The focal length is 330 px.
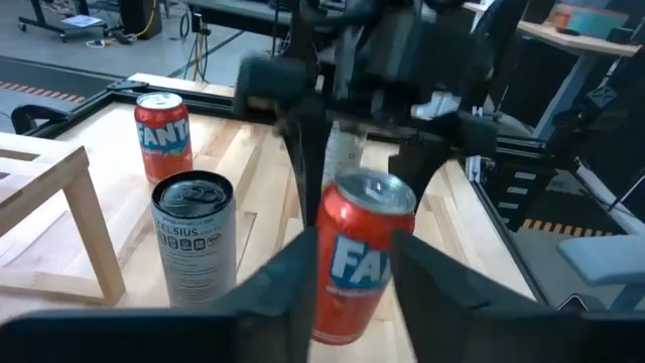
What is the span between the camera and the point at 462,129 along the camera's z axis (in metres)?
0.224

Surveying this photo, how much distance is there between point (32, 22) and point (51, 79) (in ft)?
5.034

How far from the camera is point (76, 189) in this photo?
0.238 metres

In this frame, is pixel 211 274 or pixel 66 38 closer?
pixel 211 274

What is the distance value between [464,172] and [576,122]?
275 millimetres

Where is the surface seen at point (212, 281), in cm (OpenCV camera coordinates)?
(-8.6, 7.4, 24.8)

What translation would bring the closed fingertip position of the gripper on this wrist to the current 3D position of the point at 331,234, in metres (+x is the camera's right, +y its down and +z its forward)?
(-0.007, 0.007, 0.059)

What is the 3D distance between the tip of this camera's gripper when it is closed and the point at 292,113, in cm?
10.6

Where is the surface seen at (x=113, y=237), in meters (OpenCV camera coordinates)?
(-0.249, 0.062, 0.381)

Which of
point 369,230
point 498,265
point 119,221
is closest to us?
point 369,230

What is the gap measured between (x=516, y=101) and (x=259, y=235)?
3.341 m

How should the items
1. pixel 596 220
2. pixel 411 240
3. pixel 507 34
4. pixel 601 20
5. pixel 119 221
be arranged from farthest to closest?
pixel 601 20, pixel 596 220, pixel 507 34, pixel 119 221, pixel 411 240

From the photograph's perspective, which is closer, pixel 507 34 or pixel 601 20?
pixel 507 34

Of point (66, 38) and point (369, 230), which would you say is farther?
point (66, 38)

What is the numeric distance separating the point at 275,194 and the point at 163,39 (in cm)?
426.2

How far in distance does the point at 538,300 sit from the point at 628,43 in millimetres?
2847

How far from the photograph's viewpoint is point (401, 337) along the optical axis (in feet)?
1.083

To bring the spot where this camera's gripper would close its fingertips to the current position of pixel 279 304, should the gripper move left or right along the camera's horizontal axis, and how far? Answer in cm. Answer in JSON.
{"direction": "left", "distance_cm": 1.8}

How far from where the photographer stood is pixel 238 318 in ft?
0.112

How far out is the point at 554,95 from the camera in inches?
104.24

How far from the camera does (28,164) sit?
0.208 metres

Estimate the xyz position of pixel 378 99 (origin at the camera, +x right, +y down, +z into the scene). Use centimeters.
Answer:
(3.4, -5.4, 20.9)

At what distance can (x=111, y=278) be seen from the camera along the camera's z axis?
302 millimetres

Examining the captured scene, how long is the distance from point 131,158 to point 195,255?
0.369 m

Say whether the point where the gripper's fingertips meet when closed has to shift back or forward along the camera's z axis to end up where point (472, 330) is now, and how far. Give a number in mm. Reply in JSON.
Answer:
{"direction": "back", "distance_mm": 52}

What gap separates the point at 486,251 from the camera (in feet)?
1.504

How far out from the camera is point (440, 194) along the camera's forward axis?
1.841 feet
